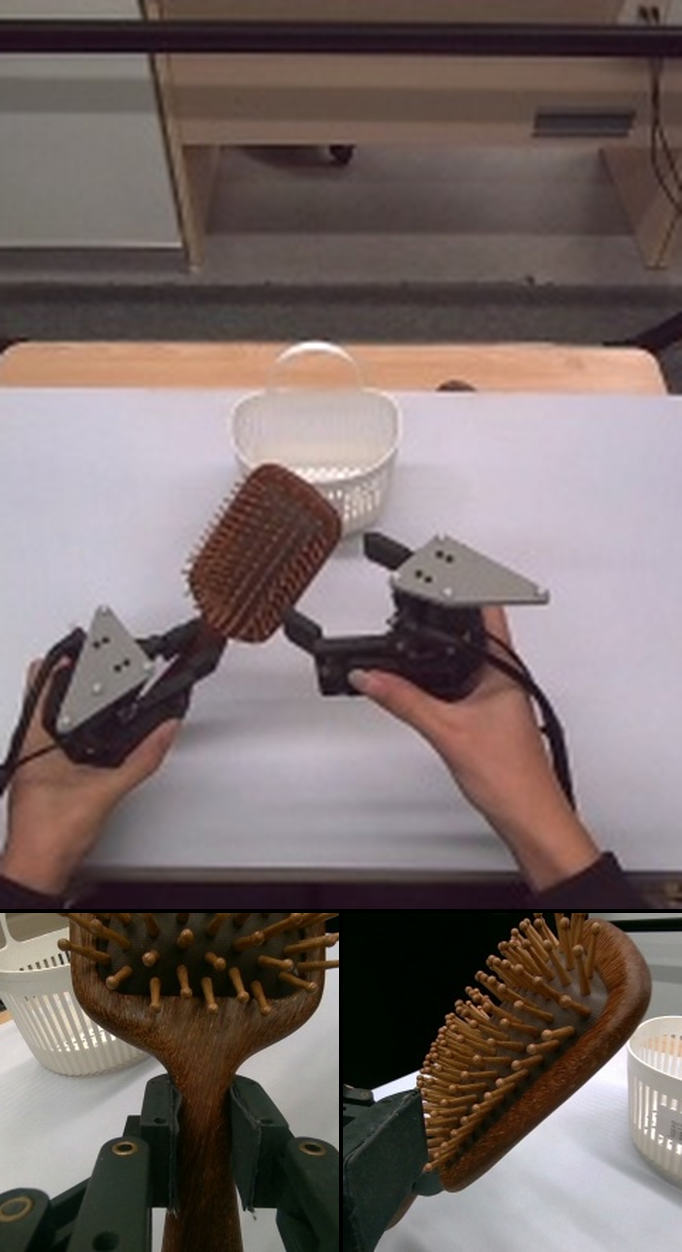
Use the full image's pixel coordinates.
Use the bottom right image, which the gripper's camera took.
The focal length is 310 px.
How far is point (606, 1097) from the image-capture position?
0.366 metres

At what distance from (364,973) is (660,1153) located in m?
1.217

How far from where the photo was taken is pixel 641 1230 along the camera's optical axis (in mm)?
219

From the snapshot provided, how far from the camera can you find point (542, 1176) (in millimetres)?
278

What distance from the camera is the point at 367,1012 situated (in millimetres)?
1211

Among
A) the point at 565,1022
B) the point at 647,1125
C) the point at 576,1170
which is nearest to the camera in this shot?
the point at 565,1022

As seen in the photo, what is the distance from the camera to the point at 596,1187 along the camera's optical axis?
0.257 m

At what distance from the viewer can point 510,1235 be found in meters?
0.234

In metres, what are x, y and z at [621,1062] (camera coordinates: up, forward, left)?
(0.029, 0.430, -0.157)

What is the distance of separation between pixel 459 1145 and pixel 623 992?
8.9 centimetres

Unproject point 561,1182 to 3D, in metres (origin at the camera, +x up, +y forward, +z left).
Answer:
(-0.088, 0.269, -0.044)

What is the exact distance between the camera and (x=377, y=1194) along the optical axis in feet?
0.231

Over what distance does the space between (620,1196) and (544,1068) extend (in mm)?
187

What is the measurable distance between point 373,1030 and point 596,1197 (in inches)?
47.55

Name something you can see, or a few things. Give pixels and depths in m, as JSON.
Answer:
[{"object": "hairbrush", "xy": [538, 1047], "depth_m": 0.105}]

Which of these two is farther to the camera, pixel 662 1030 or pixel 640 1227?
pixel 662 1030

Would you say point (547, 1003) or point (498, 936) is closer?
point (547, 1003)

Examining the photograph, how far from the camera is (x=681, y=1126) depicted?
0.710ft
